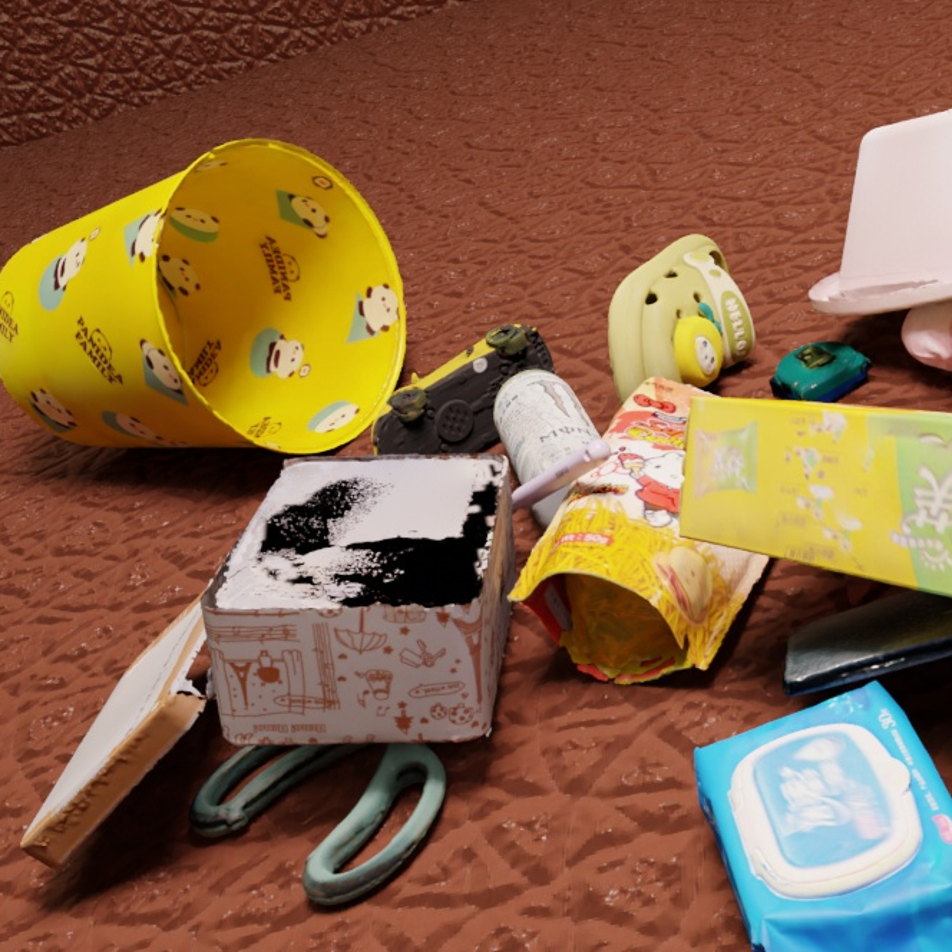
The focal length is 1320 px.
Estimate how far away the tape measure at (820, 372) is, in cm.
85.5
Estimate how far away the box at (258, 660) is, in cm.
68.0
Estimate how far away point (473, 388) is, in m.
0.897
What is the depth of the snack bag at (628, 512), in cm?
72.0
